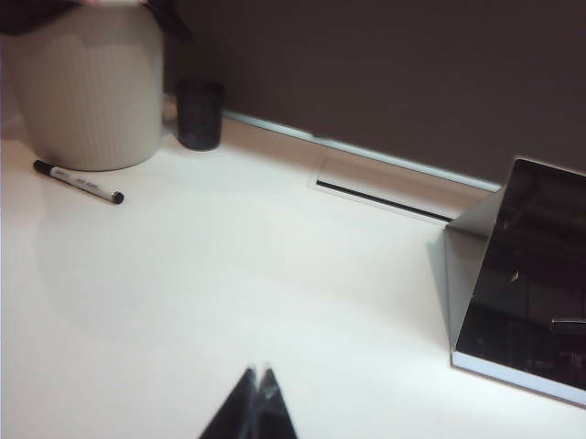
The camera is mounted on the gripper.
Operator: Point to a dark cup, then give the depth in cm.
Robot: <199, 113>, 68.4 cm
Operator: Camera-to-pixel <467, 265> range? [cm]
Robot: 59.2
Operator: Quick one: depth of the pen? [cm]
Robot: 57.8
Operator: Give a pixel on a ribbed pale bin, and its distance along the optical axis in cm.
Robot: <87, 91>, 53.1 cm
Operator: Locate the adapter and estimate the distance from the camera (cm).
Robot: not in this picture
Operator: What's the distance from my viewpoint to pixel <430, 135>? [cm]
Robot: 74.6
